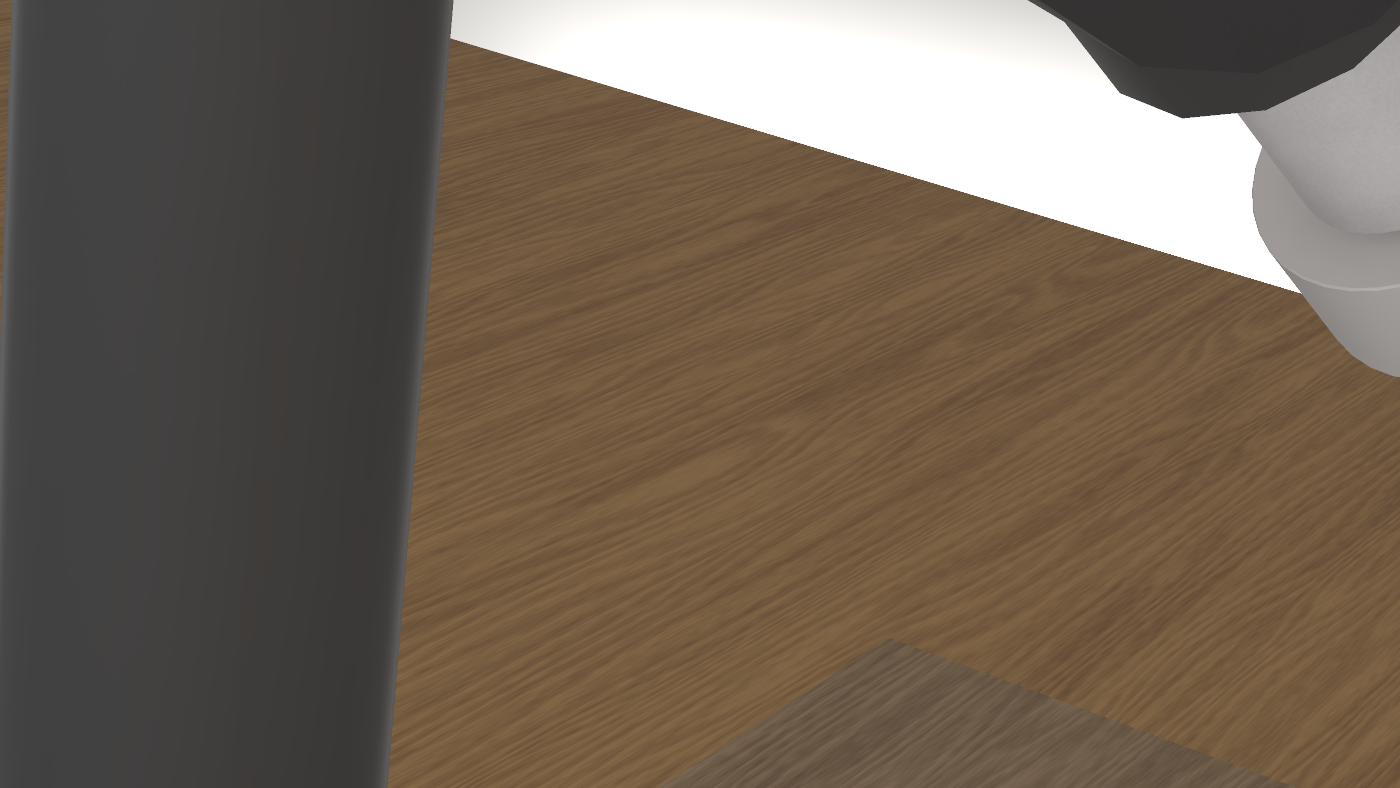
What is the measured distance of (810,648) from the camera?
133.05 inches

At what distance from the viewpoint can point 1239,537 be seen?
153.74 inches

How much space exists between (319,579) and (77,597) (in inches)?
1.77

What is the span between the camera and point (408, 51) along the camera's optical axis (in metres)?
0.580

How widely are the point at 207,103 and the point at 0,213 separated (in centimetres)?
384.6

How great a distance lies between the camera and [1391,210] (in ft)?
2.127

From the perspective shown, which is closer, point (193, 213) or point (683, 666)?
point (193, 213)

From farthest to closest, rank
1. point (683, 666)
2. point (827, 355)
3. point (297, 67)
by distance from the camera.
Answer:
1. point (827, 355)
2. point (683, 666)
3. point (297, 67)

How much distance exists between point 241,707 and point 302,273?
86 millimetres

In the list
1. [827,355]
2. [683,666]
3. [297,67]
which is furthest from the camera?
[827,355]

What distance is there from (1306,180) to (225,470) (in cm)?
22.5

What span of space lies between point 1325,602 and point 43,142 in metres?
3.291

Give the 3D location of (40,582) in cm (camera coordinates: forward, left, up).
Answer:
(60.6, 12.4, -3.5)

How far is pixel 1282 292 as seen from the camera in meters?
4.959

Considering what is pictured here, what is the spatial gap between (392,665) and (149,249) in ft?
0.367

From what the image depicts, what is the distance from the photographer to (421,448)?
3743 mm

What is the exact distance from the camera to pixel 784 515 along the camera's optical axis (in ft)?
12.234

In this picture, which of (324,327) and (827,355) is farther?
(827,355)

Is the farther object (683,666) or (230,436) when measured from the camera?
(683,666)

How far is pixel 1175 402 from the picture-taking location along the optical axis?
4.360 metres

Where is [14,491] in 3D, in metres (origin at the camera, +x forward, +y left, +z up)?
(0.607, 0.129, -0.018)

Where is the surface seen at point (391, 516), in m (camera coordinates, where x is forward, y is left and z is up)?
(0.617, 0.059, -0.023)

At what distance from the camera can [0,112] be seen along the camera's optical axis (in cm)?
475.5
